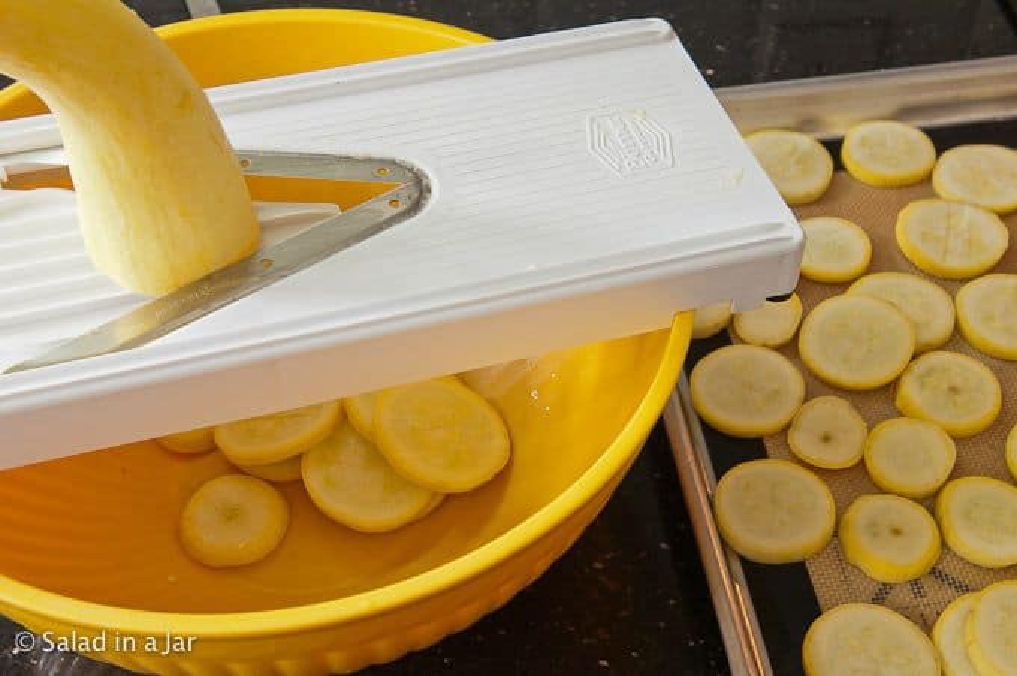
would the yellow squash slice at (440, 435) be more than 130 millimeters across No
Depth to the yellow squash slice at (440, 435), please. 71.4 centimeters
